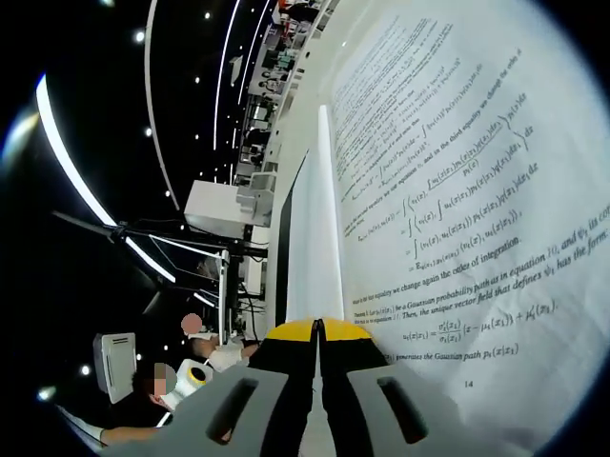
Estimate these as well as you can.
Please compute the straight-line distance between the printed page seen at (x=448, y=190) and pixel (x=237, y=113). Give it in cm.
approx. 633.2 cm
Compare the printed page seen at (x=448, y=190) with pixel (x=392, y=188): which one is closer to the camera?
the printed page seen at (x=448, y=190)
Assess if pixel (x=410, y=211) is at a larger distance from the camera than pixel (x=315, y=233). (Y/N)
N
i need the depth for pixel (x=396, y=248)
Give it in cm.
approx. 7.9 cm
